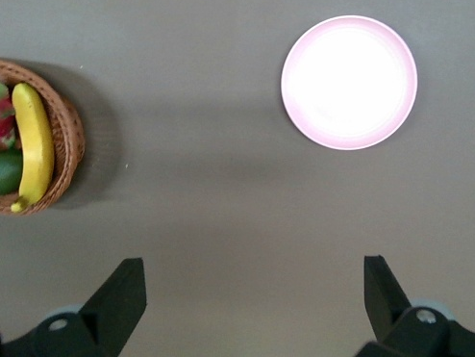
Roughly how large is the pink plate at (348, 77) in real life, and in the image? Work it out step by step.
True span ~ 19.6 cm
Edges: (319, 142), (379, 22)
Span in the image = sqrt((379 - 319)**2 + (142 - 22)**2) = 134 px
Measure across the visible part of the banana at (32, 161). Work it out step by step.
True span ~ 17.9 cm
Edges: (32, 204), (33, 88)
Span in the image = sqrt((33 - 32)**2 + (204 - 88)**2) = 116 px
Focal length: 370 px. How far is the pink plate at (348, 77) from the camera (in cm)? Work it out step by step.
Depth = focal length * true span / span in the image = 370 * 19.6 / 134 = 54.1 cm
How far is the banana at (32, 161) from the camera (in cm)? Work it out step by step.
Depth = focal length * true span / span in the image = 370 * 17.9 / 116 = 57.1 cm
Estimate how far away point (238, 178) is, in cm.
61.2
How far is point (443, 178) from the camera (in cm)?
57.7
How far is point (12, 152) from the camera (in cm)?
59.5
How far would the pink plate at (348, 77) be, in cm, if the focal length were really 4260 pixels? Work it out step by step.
Depth = focal length * true span / span in the image = 4260 * 19.6 / 134 = 623.1 cm
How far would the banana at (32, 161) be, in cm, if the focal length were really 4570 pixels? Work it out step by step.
Depth = focal length * true span / span in the image = 4570 * 17.9 / 116 = 705.2 cm
